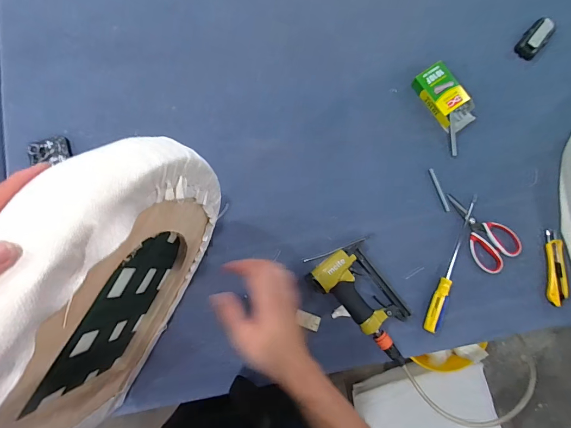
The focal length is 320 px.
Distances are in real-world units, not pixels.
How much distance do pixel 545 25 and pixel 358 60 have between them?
1.521 feet

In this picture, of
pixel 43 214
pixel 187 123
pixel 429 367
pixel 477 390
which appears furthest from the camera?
pixel 477 390

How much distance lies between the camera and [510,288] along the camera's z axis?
668mm

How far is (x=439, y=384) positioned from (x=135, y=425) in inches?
52.54

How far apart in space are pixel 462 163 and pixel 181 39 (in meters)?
0.71

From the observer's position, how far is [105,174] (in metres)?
0.29

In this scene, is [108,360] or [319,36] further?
[319,36]

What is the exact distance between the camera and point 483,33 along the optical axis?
0.79 m

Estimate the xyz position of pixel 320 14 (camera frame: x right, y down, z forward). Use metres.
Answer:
(0.088, -0.483, 0.775)

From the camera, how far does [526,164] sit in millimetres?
708

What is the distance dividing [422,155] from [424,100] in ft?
0.42

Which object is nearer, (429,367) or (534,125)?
(534,125)

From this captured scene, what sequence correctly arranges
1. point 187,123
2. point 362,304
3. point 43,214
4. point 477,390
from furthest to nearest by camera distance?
point 477,390, point 187,123, point 362,304, point 43,214

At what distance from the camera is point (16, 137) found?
0.75 m

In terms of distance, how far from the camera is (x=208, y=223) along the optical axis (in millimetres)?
603

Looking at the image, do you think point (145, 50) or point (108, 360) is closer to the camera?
point (108, 360)

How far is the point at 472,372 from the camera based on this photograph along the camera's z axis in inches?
50.13

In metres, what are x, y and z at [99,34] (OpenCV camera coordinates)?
(-0.423, -0.412, 0.777)

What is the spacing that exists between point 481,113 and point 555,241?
0.34m

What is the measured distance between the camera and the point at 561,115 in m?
0.72

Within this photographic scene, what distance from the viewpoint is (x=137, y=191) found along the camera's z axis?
1.010ft

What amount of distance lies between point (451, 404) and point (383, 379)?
0.29 m

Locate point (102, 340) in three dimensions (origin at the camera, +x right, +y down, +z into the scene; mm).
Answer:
(-245, 172, 459)
